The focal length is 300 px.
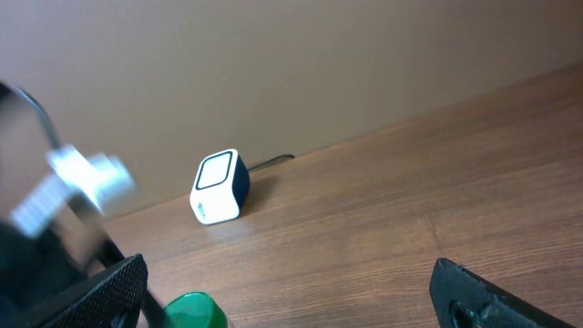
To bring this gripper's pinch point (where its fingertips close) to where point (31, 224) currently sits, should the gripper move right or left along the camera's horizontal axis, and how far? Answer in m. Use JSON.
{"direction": "left", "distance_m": 0.141}

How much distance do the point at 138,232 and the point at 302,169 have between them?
1.263ft

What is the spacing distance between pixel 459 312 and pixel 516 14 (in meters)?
0.596

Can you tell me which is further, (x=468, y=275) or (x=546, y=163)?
(x=546, y=163)

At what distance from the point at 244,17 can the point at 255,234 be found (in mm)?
375

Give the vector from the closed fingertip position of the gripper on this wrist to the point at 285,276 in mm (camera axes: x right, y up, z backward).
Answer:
(-4, -101, -259)

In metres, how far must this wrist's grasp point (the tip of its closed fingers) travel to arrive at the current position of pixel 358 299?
0.227

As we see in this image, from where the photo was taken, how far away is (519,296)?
23.3cm

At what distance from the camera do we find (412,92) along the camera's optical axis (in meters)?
0.561

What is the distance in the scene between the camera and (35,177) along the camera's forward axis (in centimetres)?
73.3

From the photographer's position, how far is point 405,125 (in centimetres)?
57.0

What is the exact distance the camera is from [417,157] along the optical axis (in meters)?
0.460

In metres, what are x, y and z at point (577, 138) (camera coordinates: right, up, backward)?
(0.350, 0.029, -0.356)

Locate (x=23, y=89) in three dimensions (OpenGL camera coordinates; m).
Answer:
(-0.565, 0.155, -0.622)

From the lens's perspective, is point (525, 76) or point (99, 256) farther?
point (525, 76)

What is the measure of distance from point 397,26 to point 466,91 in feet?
0.601

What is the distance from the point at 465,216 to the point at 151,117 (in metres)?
0.598

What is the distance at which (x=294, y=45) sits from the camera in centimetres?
53.8

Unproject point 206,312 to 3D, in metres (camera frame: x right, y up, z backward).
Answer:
(-0.066, -0.119, -0.234)

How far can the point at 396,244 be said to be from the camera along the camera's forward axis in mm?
327

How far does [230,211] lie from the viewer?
51.6 cm

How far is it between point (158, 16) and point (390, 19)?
0.411 m

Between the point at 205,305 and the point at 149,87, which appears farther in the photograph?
the point at 149,87

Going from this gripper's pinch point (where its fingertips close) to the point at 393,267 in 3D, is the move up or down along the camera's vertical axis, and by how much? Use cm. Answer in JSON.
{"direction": "down", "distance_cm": 7.3}

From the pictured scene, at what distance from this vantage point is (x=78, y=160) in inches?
8.63

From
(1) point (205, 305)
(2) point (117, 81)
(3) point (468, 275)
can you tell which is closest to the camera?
(3) point (468, 275)

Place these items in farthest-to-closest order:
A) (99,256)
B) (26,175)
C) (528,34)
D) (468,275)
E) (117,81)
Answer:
(26,175) → (117,81) → (528,34) → (99,256) → (468,275)
